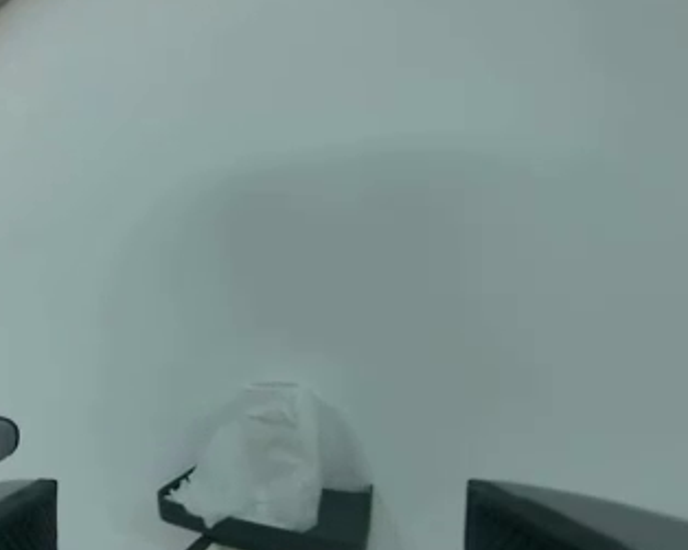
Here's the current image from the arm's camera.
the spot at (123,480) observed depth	11.1 in
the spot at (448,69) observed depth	13.2 in
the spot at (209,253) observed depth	12.9 in
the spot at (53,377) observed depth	12.7 in
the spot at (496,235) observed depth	11.6 in
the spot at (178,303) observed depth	12.6 in
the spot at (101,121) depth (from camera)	15.6 in
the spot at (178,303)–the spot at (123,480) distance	9.1 in
